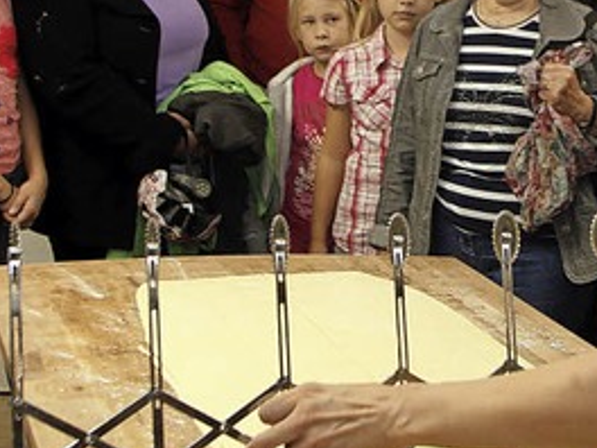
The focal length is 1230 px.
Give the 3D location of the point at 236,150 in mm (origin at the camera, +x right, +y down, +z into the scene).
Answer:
(-142, -170, 2835)

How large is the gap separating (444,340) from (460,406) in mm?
776

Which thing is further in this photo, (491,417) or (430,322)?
(430,322)

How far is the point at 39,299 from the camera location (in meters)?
2.12

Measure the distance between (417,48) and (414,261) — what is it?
465 mm

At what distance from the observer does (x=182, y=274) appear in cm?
235

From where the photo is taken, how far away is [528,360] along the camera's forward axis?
6.26ft

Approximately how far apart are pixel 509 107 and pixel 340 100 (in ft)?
1.58

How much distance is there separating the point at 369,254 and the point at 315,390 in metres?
1.51

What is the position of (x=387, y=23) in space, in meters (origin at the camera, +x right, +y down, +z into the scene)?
(0.21, -0.46, 2.81)

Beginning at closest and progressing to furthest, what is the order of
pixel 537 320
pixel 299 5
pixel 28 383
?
pixel 28 383, pixel 537 320, pixel 299 5

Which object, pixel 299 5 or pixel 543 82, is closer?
pixel 543 82

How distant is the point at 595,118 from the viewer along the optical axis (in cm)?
238

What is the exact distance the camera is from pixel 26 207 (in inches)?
110

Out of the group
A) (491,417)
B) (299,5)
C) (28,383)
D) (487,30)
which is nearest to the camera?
(491,417)

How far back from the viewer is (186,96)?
284cm

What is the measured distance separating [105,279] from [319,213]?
2.45 feet

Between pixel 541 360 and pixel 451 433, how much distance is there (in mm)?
726

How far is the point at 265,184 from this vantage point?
3.02 meters

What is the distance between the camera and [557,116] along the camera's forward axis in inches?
93.5

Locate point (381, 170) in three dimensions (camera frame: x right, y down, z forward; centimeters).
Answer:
(19, -12, 278)

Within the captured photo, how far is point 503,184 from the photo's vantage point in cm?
247
